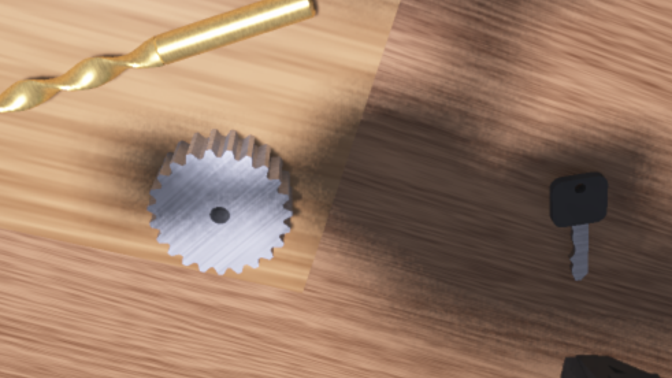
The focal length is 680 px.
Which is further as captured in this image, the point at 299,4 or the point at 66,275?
the point at 66,275

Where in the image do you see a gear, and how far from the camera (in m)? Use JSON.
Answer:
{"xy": [229, 185], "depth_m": 0.221}

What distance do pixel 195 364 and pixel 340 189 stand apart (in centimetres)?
10.3

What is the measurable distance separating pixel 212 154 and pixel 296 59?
0.135 ft

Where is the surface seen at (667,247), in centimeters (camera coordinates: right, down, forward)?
(12.5, 2.2, 26.3)

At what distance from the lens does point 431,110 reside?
0.231 metres

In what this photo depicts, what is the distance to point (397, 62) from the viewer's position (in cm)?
22.3

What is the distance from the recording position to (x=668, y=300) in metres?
0.275

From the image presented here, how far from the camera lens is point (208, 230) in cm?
22.9

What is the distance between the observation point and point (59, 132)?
0.748 ft

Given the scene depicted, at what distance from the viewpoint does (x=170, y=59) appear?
20.9 centimetres

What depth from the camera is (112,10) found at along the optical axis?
0.687 ft

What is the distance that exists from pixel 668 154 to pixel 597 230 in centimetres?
3.6

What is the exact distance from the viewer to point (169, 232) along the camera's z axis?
229mm

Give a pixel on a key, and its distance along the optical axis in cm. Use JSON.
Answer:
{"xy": [578, 212], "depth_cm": 24.9}

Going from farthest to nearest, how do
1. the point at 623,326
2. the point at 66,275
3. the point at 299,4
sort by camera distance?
1. the point at 623,326
2. the point at 66,275
3. the point at 299,4

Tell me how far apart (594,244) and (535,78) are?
0.073 metres

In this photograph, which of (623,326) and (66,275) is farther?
(623,326)

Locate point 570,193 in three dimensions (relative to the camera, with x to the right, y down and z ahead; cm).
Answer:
(8.3, 0.2, 24.5)
